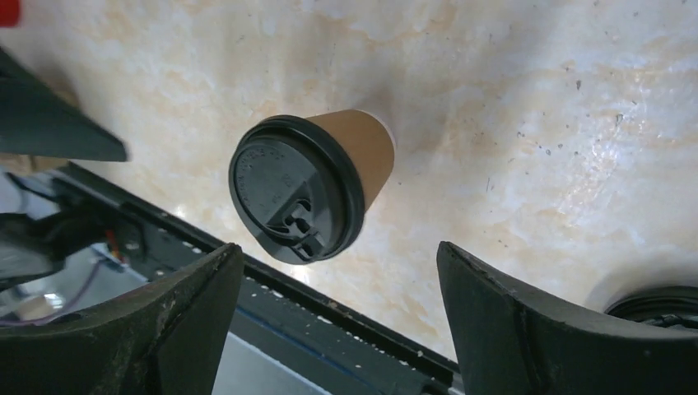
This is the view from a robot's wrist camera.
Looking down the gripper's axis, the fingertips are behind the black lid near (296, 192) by 5 cm.
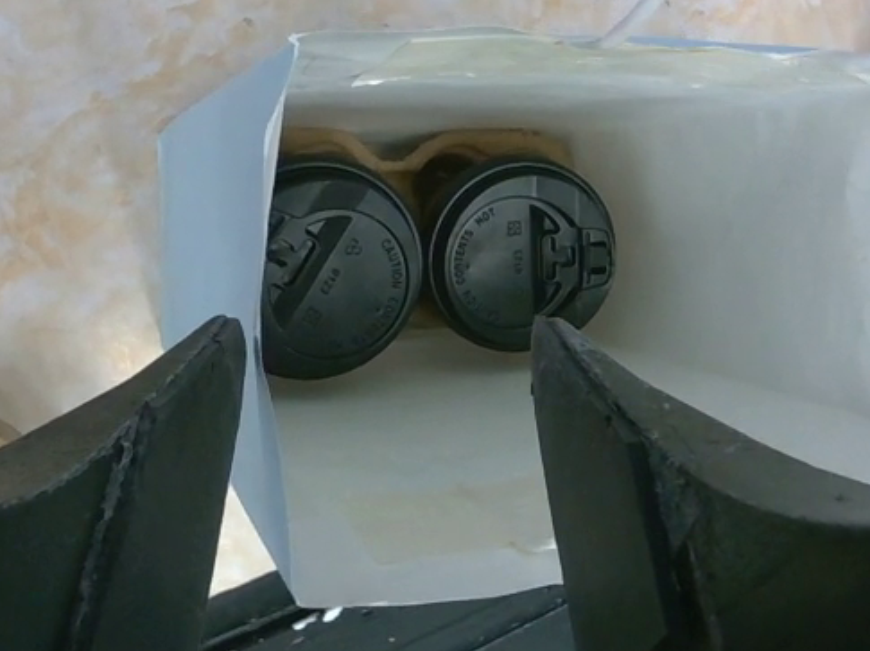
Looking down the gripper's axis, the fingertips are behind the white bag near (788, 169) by 11 cm.
